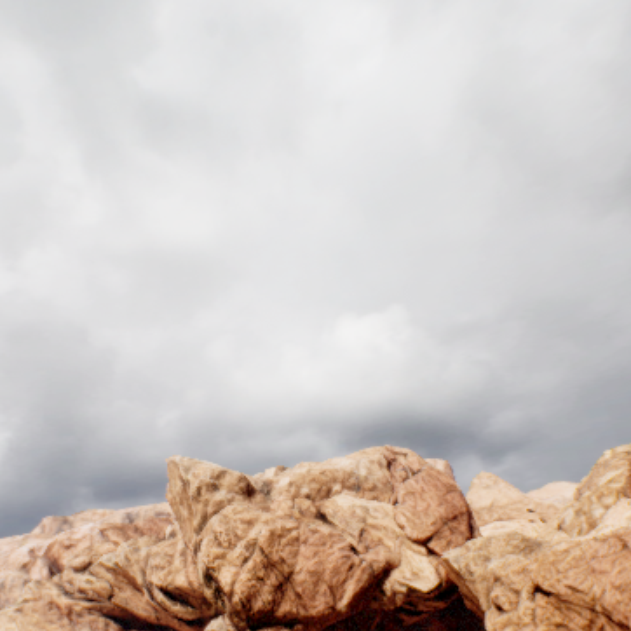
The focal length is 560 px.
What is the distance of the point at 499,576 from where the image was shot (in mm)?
58857

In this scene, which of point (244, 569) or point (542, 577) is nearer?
point (542, 577)

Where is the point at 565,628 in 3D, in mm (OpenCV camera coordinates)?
(22293, 29091, 49481)

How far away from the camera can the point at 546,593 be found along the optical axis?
5179 cm

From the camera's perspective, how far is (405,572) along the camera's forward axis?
244ft

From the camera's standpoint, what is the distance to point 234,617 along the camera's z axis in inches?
2671

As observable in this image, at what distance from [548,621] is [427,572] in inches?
1051

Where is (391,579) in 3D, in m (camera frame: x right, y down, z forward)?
(9.99, 37.05, 72.83)

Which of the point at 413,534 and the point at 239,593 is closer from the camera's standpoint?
the point at 239,593

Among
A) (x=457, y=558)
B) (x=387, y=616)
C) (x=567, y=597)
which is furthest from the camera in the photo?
(x=387, y=616)

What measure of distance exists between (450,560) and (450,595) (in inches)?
422

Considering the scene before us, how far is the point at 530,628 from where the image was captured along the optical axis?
51737 mm

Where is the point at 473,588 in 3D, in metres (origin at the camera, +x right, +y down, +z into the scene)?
(18.15, 33.03, 63.68)

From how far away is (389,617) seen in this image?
76.0m

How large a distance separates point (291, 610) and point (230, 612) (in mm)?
8582

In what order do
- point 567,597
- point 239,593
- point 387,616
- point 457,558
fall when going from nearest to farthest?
point 567,597 → point 239,593 → point 457,558 → point 387,616

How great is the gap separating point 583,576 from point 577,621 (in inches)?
157

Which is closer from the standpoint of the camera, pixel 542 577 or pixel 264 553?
pixel 542 577

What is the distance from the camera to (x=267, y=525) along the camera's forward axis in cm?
7207

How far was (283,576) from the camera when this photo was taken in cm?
6671

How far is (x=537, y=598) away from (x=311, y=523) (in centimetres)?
3190

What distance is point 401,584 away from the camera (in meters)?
73.2

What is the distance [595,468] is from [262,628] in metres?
50.4
